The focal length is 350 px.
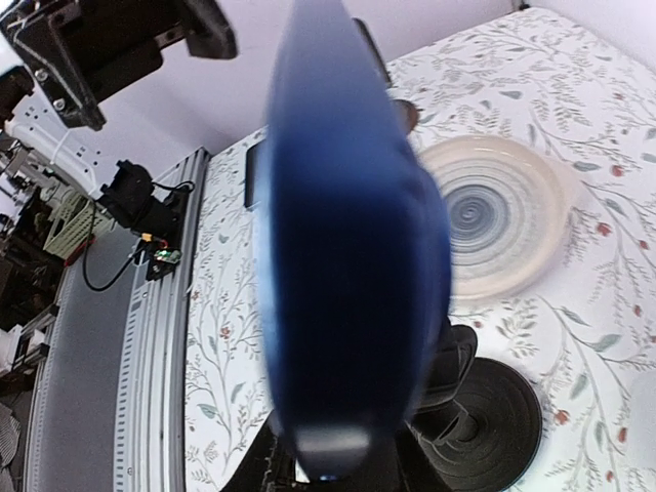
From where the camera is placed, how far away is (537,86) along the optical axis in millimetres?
362

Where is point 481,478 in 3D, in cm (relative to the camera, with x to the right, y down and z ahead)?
(10.5, 16.2, 18.9)

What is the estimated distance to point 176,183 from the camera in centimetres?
66.8

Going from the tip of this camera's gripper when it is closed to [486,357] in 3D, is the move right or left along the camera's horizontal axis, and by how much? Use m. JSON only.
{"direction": "right", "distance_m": 0.122}

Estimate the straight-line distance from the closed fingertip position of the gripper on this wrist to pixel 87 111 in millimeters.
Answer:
141

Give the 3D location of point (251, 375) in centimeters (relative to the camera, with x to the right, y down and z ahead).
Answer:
(-8.1, 13.7, 34.1)

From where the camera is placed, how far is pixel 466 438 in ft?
0.689

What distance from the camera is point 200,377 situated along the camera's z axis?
37.2 centimetres

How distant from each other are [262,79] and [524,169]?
50.4 cm

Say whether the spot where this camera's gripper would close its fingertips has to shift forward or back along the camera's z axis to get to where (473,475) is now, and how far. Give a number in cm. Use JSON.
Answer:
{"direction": "forward", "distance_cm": 10.0}

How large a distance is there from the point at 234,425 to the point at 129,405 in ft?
0.671

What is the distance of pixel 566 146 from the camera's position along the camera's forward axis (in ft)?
0.992

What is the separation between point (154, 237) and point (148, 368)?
209mm

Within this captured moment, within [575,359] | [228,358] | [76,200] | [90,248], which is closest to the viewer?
[575,359]

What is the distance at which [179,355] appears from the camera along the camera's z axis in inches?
16.09

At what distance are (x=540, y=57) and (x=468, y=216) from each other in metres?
0.302

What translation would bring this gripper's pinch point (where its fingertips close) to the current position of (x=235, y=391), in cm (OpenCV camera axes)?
(-10.1, 10.3, 24.6)

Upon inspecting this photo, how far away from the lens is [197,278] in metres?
0.471

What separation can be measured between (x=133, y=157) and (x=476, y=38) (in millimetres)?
738

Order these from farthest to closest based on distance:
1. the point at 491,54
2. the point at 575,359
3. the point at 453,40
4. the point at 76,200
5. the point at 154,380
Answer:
the point at 76,200 > the point at 453,40 > the point at 491,54 > the point at 154,380 > the point at 575,359

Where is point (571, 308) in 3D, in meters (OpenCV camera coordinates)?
(0.194, 0.051, 0.231)

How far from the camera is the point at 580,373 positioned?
0.662ft

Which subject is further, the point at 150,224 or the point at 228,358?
the point at 150,224

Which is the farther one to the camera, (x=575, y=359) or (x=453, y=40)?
(x=453, y=40)

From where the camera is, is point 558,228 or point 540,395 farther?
point 558,228

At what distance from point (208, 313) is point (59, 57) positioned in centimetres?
36.1

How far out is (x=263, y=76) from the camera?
1.990ft
